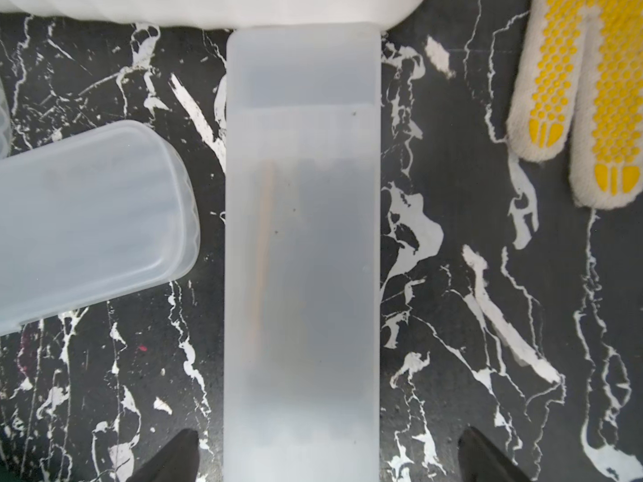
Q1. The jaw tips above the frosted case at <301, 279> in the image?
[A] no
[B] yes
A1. A

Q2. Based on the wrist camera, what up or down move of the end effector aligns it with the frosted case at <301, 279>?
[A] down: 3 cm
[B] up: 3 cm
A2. B

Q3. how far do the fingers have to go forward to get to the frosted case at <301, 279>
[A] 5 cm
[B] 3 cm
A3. A

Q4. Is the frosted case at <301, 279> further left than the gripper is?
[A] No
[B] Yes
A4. B

